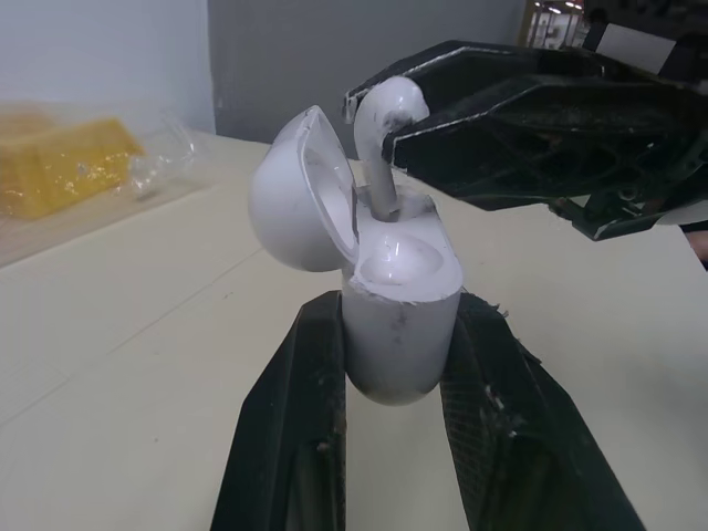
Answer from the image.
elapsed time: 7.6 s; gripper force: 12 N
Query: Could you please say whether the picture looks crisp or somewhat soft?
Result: The picture looks somewhat soft, with fine details smoothed away.
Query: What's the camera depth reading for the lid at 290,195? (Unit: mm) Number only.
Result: 66
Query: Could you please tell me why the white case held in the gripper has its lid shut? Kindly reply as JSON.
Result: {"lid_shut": false, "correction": "The lid of the white case is actually open."}
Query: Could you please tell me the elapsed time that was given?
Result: The elapsed time given is 7.6 s.
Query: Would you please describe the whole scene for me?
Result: A dark gripper holds a small, open white case above a pale tabletop, while a second dark gripper coming from the right grasps a white piece at the case's opening. A yellow item in clear plastic lies on the left, and grey panels stand behind the table.
